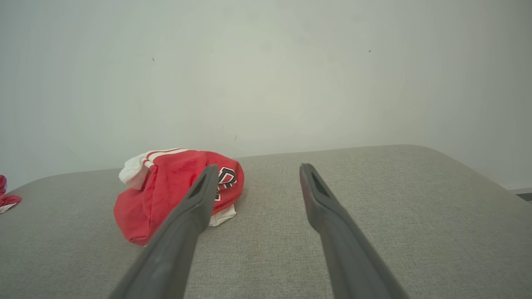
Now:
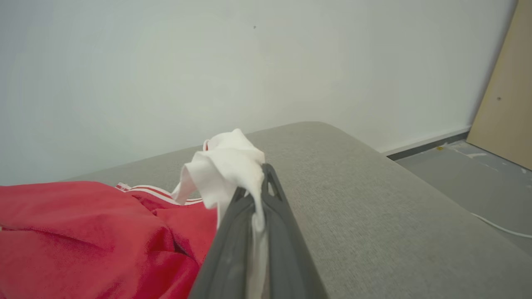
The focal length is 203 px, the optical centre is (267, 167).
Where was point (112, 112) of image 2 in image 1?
[234, 111]
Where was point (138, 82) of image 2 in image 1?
[261, 89]
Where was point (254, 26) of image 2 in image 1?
[373, 48]
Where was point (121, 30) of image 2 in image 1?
[259, 46]
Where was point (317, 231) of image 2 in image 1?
[461, 244]
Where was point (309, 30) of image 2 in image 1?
[428, 55]
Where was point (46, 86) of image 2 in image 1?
[193, 84]
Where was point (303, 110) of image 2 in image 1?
[405, 131]
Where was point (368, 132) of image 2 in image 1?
[472, 164]
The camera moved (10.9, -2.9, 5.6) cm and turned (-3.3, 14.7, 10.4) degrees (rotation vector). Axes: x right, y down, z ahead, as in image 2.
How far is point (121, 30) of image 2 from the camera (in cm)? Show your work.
Match in image 1: (259, 46)
Lens distortion: too large to triangulate
Estimated depth ≈ 42.7 cm
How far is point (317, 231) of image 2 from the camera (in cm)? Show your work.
Match in image 1: (461, 244)
Lens distortion: too large to triangulate
Estimated depth ≈ 20.7 cm
